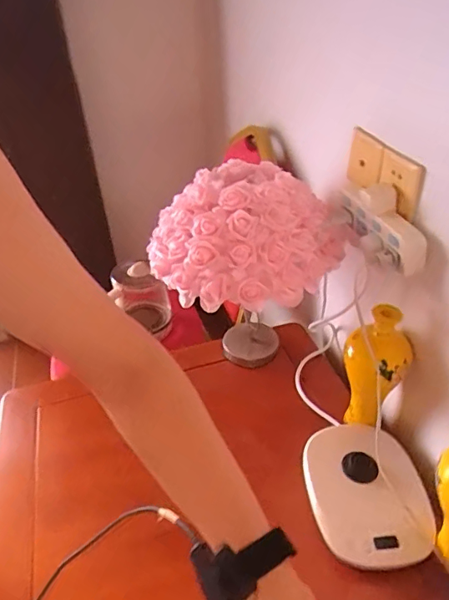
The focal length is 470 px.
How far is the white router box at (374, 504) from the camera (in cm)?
69.6
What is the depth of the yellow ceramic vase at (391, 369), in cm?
74.5
